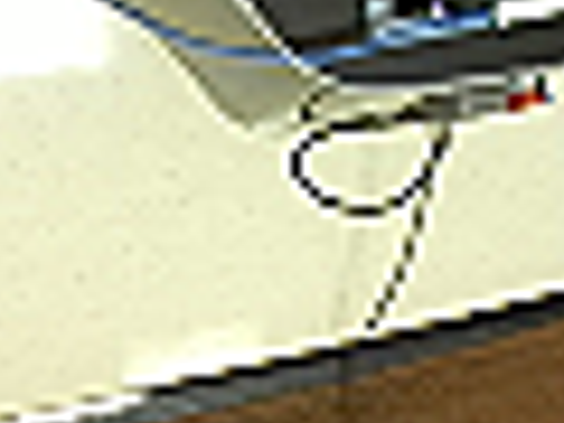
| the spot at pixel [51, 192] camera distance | 76.9 cm |
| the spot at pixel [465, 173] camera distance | 91.2 cm |
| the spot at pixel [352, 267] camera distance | 89.9 cm |
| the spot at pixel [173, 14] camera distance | 48.9 cm |
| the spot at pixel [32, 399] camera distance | 82.8 cm |
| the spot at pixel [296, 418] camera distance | 92.3 cm |
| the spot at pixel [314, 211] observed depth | 87.5 cm |
